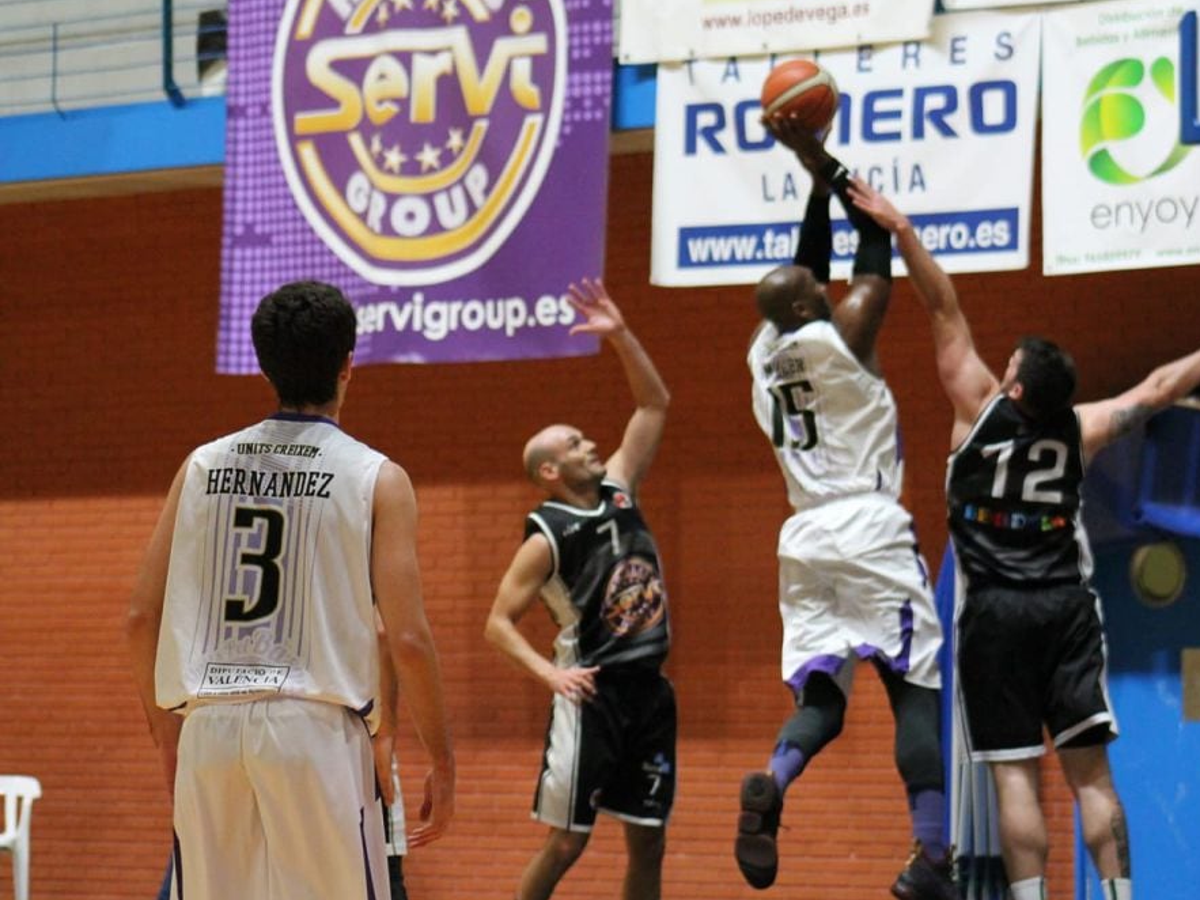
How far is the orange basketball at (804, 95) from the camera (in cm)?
1289.6
